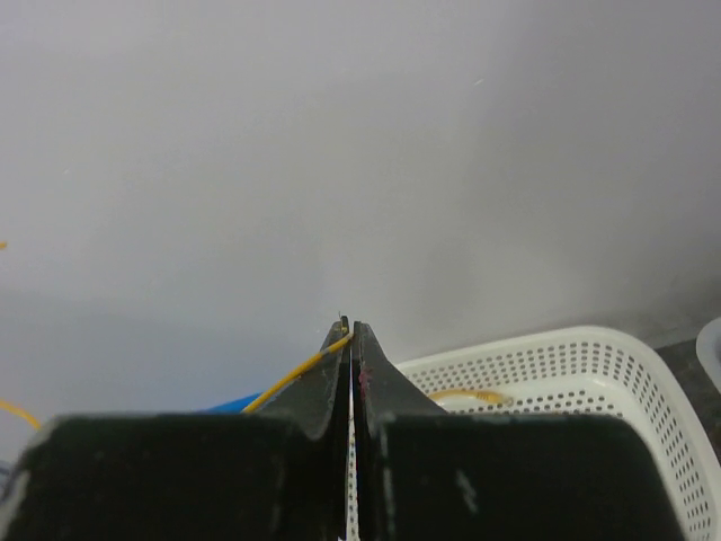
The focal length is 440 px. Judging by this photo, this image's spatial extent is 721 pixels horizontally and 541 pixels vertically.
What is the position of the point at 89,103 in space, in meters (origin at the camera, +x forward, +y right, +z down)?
(0.290, -0.179, -0.112)

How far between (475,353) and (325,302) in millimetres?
193

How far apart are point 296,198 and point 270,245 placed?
5.7 centimetres

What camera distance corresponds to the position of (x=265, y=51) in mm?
274

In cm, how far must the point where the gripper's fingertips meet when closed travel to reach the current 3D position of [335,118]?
20.7

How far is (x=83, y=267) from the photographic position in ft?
1.317

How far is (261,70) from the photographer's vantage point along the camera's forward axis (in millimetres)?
282

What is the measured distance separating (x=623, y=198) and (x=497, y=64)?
0.181 meters

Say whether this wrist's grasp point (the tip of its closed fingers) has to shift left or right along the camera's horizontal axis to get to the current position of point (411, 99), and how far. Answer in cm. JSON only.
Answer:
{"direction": "right", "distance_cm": 3.9}

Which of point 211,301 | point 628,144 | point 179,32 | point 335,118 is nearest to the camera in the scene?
point 179,32

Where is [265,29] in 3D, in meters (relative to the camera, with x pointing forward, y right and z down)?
(0.265, -0.056, -0.146)

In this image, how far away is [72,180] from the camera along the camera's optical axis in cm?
33.3

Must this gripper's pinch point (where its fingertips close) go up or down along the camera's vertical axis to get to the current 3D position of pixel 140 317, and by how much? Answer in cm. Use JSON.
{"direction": "down", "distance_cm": 2.7}

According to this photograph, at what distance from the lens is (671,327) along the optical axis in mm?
520

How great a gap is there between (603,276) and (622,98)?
0.669ft

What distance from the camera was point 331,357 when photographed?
0.359 feet

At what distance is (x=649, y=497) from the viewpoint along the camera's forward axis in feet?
0.100

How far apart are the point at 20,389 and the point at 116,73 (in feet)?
1.544

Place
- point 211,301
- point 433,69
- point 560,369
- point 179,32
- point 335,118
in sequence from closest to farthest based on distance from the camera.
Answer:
point 179,32 → point 433,69 → point 335,118 → point 211,301 → point 560,369

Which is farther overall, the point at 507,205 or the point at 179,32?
the point at 507,205

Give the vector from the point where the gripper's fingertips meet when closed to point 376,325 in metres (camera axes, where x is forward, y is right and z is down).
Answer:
(0.344, 0.022, 0.039)

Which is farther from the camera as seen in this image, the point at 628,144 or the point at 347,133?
the point at 628,144

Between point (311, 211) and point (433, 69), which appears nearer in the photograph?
point (433, 69)

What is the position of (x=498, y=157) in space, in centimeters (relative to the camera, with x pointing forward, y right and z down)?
(34.2, 10.9, -8.9)

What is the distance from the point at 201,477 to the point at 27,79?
1.130ft

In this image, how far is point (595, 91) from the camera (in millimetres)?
306

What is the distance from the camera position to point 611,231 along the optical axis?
0.408m
